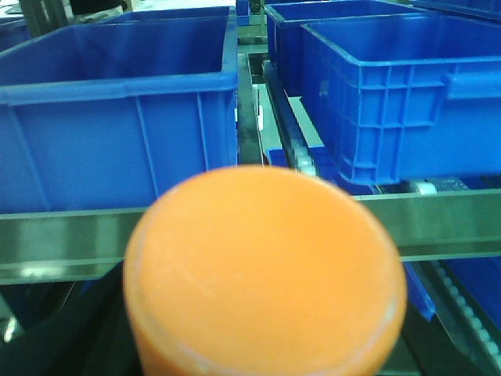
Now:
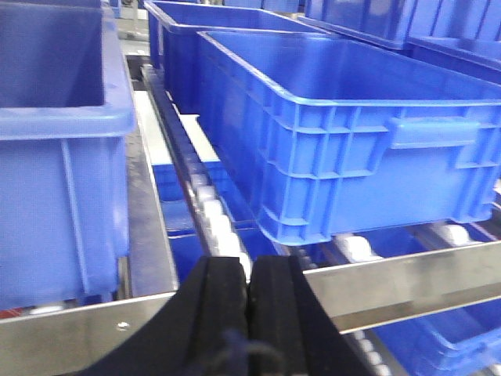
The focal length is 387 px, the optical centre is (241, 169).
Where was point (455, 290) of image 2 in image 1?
out of view
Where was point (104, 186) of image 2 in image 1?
[220, 125]
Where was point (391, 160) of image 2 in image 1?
[453, 111]
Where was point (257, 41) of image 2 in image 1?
[355, 27]
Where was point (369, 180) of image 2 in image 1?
[433, 130]
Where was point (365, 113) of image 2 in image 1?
[422, 71]
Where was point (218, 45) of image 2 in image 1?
[313, 32]
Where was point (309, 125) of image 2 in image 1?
[372, 83]
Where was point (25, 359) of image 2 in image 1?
hidden
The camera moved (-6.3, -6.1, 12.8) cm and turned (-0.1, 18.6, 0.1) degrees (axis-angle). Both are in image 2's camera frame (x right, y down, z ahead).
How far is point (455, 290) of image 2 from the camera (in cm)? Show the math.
In image 1: out of view, so can't triangulate
Estimated depth ≈ 45.2 cm
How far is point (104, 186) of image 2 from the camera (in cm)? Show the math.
In image 1: (220, 125)
Lens distortion: small
With the camera's turn undone = (220, 125) rotated by (0.1, -18.6, -0.1) degrees = (87, 121)
Shift in y = 121 - 186 = -65 px
Pixels from centre = 121 - 169 = -48 px
Depth = (focal length · move down - pixels from centre · move ahead) / shift = (387 · (-6.1) - (-48) · 12.8) / (-65) = (-2360.7 - (-614.4)) / (-65) = -1746.3 / (-65) = 26.9 cm
